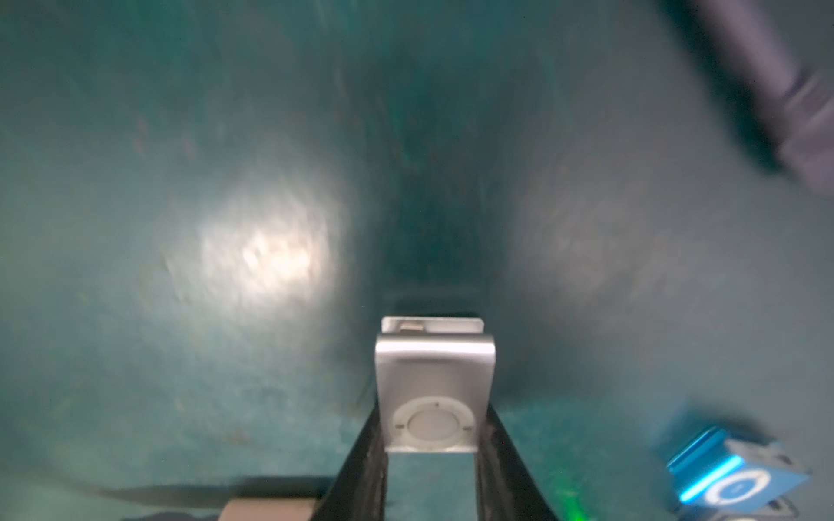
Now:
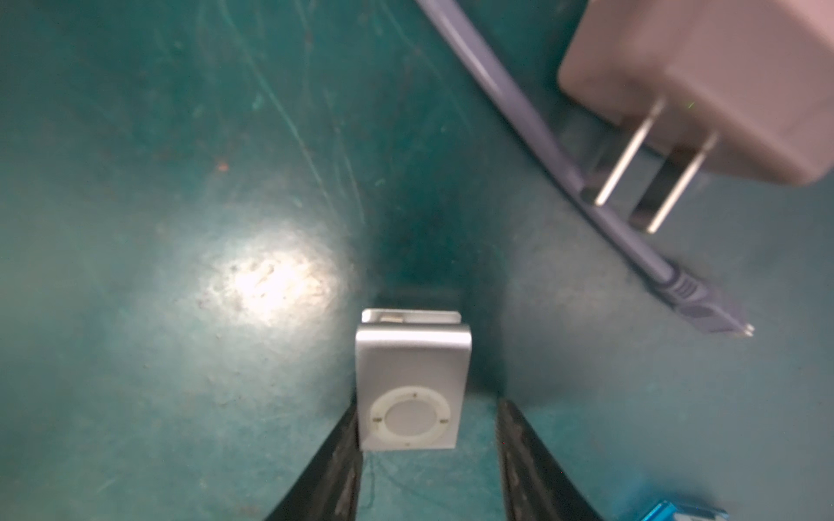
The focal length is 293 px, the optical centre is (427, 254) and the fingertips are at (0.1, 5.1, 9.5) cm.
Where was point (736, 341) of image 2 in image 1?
out of view
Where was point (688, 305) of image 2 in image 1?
[806, 136]
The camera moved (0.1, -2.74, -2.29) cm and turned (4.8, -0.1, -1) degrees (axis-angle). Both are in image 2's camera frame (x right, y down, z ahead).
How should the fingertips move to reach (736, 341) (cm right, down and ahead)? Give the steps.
In image 1: out of view, so can't triangulate
Estimated depth ≈ 9.1 cm
Right of the camera ≈ 9.6 cm
Down from the camera ≈ 2.5 cm
Offset = (right, down, depth) − fingertips = (9.6, 2.5, 9.1) − (0.1, 5.1, 9.5) = (9.5, -2.6, -0.4) cm
Would closing now pinch that exact spot? no
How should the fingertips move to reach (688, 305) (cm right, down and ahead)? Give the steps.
In image 1: (806, 136)
Lens distortion: small
Corrected for the turn = (806, 136) rotated by (-4.8, 0.1, 1) degrees = (798, 170)
Parallax in y = 170 − 305 = -135 px
Pixels from centre = 170 − 254 = -84 px
Depth = (focal length × move down − pixels from centre × move ahead) ÷ parallax = (293 × (-2.74) − (-84) × (-2.29)) ÷ (-135) = (-802.82 − 192.36) ÷ (-135) = -995.18 ÷ (-135) = 7.4 cm
Right of the camera = (x − centre x) × depth ÷ focal length = (688 − 427) × 7.4 ÷ 293 = 6.6 cm
Down from the camera = (y − centre y) × depth ÷ focal length = (305 − 254) × 7.4 ÷ 293 = 1.3 cm
Offset = (right, down, depth) − fingertips = (6.6, 1.3, 7.4) − (0.1, 5.1, 9.5) = (6.5, -3.8, -2.1) cm
Would closing now pinch that exact spot? no
